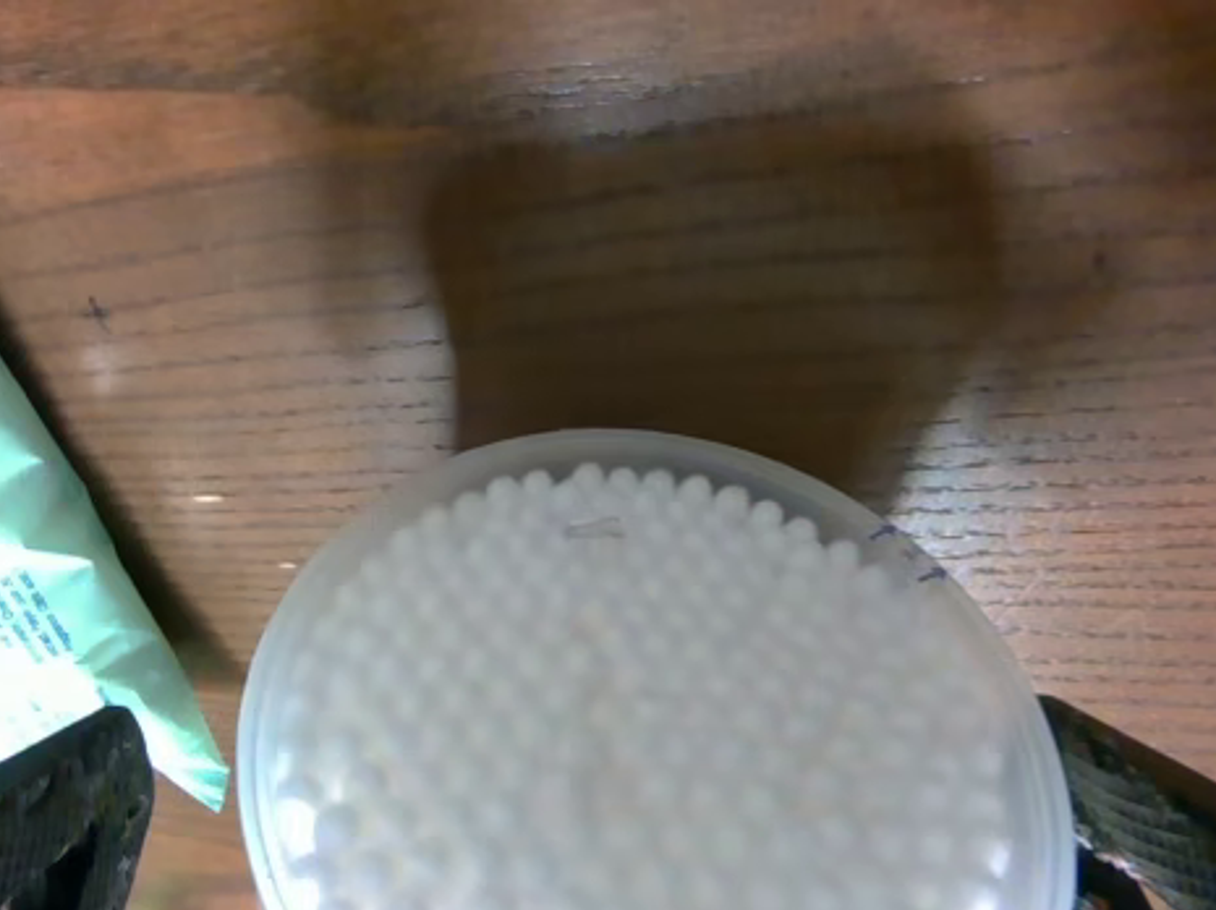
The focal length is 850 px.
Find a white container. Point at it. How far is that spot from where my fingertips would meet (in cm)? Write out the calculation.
Where the fingertips would meet: at (560, 778), depth ≈ 9.5 cm
White container: at (631, 720), depth ≈ 8.2 cm
Forward = object depth − fingertip depth = 8.2 − 9.5 = -1.3 cm
Right of the fingertips ≈ 0.7 cm
Down from the fingertips ≈ -1.0 cm
Distance = √(forward² + right² + down²) = √((-1.3)² + 0.7² + (-1.0)²) = 1.8 cm
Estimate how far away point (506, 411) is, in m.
0.120
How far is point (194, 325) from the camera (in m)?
0.122
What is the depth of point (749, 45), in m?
0.085
